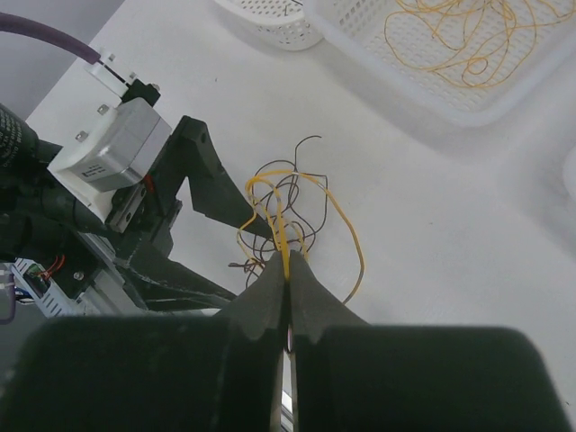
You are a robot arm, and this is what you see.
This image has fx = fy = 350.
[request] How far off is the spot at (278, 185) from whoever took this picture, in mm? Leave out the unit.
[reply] 472
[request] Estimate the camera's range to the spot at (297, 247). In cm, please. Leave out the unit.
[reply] 44.4
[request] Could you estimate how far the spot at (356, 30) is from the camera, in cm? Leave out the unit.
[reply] 47.5
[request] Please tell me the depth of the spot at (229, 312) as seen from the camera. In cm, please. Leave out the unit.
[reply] 8.3
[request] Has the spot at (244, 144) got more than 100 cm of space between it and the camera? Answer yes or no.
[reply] no
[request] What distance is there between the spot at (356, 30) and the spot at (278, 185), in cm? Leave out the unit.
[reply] 23.8
